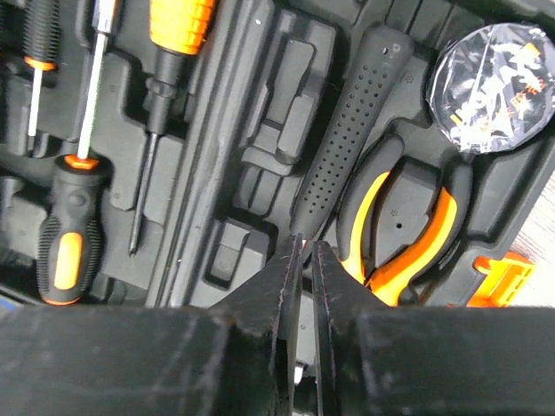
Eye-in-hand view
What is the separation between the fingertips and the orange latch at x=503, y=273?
approximately 12.6cm
